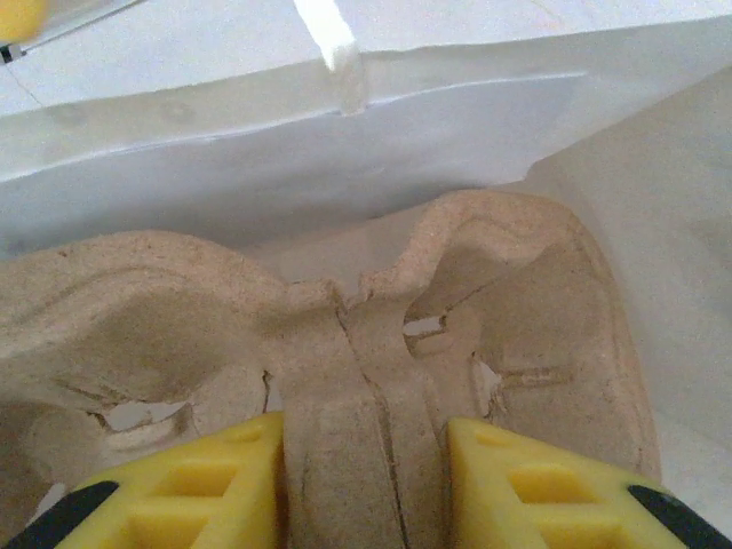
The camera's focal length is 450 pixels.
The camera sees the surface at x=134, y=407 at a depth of 11 cm.
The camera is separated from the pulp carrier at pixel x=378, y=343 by 8 cm.
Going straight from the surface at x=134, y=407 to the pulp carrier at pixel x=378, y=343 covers 7 cm.
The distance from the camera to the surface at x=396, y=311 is 8 cm.
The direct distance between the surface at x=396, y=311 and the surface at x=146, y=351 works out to 5 cm.
